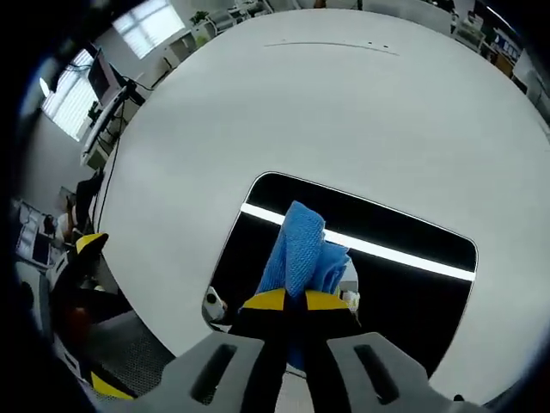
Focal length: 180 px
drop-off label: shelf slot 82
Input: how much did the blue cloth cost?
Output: can't tell the price of the cloth from a photo.
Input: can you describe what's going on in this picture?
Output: a gripper with yellow tips is holding a folded blue cloth over a shiny black panel with rounded corners. the panel is on a big white table, and a bright strip of light is reflected across it. around the edges there's a room with windows and what looks like office stuff.
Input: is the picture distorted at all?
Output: yeah, it has a strong fisheye look, with curved edges and dark corners.
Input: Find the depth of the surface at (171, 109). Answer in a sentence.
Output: The distance from the camera to the surface at (171, 109) is 308 mm.
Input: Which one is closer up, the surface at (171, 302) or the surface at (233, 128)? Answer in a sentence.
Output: For the surface at (171, 302) versus the surface at (233, 128), closer to the camera is the surface at (171, 302).
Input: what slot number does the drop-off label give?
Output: it says slot 82.
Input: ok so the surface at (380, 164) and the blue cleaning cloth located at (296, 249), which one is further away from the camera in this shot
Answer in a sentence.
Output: Of the two, the surface at (380, 164) and the blue cleaning cloth located at (296, 249), the farther is the surface at (380, 164).
